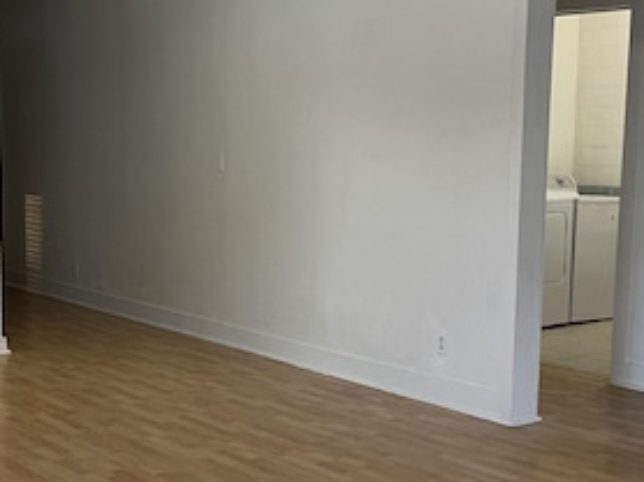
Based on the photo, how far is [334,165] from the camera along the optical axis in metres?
6.10

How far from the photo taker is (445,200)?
5.43 meters

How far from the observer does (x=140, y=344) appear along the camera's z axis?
6.97 meters

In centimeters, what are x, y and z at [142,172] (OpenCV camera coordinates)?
(-129, -49, 769)

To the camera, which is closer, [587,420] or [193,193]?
[587,420]

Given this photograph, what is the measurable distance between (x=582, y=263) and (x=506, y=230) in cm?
279

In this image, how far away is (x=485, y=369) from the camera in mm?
5274

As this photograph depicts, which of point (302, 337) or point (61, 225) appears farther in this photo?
point (61, 225)

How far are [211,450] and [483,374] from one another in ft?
4.68

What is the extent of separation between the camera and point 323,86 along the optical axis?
20.2 ft

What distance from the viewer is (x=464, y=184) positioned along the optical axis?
17.5ft

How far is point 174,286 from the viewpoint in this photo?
7.45 m

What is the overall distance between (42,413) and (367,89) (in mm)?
2398

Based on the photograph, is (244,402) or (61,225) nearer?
(244,402)

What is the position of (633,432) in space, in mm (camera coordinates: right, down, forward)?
(1460, 902, 5175)

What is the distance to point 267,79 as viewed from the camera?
6.56 meters

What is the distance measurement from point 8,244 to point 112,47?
2510 mm

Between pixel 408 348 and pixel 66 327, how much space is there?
2.84m

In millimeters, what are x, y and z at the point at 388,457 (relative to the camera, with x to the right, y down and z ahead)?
(281, 933, 4651)

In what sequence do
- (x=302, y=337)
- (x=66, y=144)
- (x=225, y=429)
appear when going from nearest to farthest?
(x=225, y=429)
(x=302, y=337)
(x=66, y=144)

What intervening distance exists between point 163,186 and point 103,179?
2.67 ft

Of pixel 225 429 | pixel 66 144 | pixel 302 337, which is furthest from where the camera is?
pixel 66 144

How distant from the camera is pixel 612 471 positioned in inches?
180
